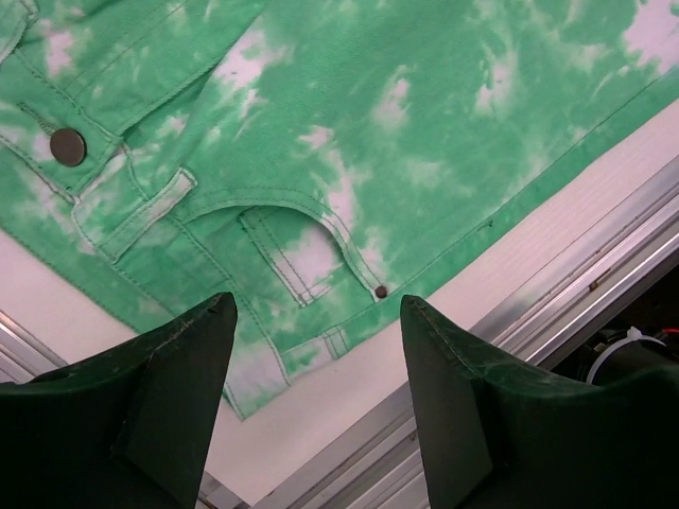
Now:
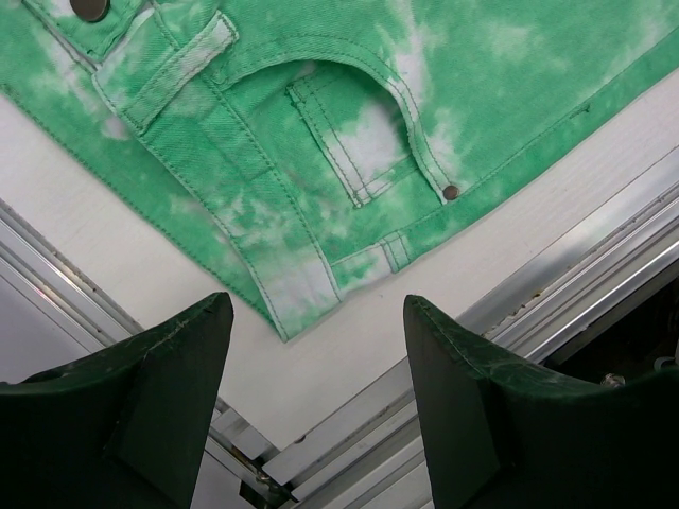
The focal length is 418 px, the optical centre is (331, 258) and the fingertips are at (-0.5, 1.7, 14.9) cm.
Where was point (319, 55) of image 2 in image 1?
[263, 202]
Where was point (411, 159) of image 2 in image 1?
[346, 267]
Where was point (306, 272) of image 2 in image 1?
[259, 361]
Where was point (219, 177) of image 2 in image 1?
[181, 289]
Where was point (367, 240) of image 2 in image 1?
[311, 333]
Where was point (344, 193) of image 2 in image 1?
[290, 297]
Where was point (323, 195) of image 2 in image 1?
[272, 299]
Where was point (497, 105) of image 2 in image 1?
[417, 222]
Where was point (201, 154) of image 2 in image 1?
[165, 273]
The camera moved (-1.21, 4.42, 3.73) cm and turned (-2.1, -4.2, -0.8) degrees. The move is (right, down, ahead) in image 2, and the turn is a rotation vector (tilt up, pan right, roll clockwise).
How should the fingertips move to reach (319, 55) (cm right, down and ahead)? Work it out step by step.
In image 1: (263, 202)
Lens distortion: small
Corrected for the turn = (263, 202) rotated by (2.1, 4.2, 0.8) degrees = (295, 186)
Parallax in y = 186 - 55 = 131 px
Pixels from centre = 186 - 258 = -72 px
Depth = (focal length * move down - pixels from centre * move ahead) / parallax = (418 * 4.42 - (-72) * 3.73) / 131 = (1847.56 - (-268.56)) / 131 = 2116.12 / 131 = 16.2 cm
Right of the camera = (x - centre x) * depth / focal length = (319 - 331) * 16.2 / 418 = -0.5 cm
Down from the camera = (y - centre y) * depth / focal length = (55 - 258) * 16.2 / 418 = -7.9 cm
Offset = (right, down, depth) - fingertips = (-0.5, -7.9, 16.2) - (-0.5, 1.7, 14.9) = (0.0, -9.6, 1.3) cm
Between the fingers? no
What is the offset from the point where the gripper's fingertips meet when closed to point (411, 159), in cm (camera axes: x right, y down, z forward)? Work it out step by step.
In image 1: (346, 267)
Lens distortion: small
Corrected for the turn = (346, 267) rotated by (2.1, 4.2, 0.8) degrees = (377, 252)
Parallax in y = 252 - 159 = 93 px
Pixels from centre = 252 - 258 = -6 px
Depth = (focal length * move down - pixels from centre * move ahead) / parallax = (418 * 4.42 - (-6) * 3.73) / 93 = (1847.56 - (-22.38)) / 93 = 1869.94 / 93 = 20.1 cm
Right of the camera = (x - centre x) * depth / focal length = (411 - 331) * 20.1 / 418 = 3.8 cm
Down from the camera = (y - centre y) * depth / focal length = (159 - 258) * 20.1 / 418 = -4.8 cm
Offset = (right, down, depth) - fingertips = (3.8, -4.8, 20.1) - (-0.5, 1.7, 14.9) = (4.3, -6.5, 5.2) cm
Between the fingers? no
